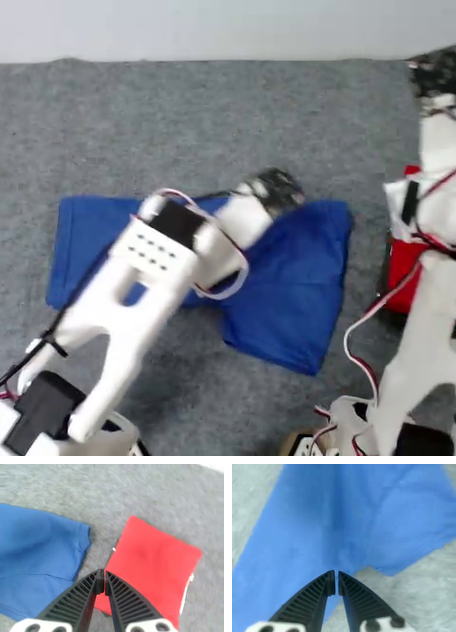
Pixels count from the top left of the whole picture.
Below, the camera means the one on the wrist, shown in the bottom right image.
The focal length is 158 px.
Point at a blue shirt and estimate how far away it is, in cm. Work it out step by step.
Location: (372, 516)
Endpoints: (244, 548), (438, 548)
Apparent span = 438 − 244 = 194 px
True span ≈ 24.9 cm
Depth = focal length × true span ÷ apparent span = 158 × 24.9 ÷ 194 = 20.3 cm
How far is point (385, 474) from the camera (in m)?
0.182
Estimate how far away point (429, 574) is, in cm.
19.5
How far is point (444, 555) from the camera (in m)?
0.189
